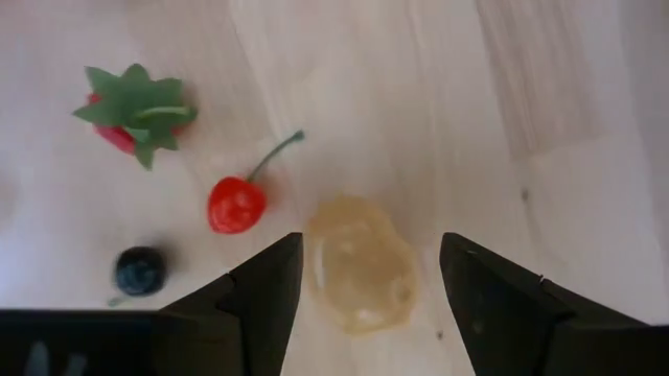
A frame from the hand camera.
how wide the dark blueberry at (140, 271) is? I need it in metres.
0.023
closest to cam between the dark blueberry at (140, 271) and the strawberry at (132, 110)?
strawberry
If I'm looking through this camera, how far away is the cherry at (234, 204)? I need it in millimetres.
137
